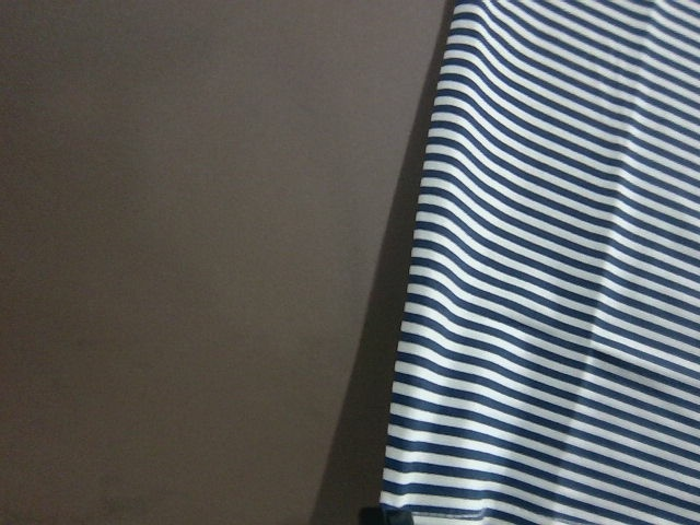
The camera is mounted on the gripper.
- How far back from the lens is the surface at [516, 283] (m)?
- 0.191 m.
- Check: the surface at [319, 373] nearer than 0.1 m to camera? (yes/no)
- No.
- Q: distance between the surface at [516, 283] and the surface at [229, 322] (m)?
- 0.106 m.
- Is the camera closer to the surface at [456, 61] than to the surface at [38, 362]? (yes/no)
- No.
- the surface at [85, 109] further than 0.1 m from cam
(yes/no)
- Yes.
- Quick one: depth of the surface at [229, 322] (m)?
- 0.175 m.
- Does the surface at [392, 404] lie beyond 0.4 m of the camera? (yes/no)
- No.
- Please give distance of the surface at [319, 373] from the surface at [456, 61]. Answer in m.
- 0.127 m.
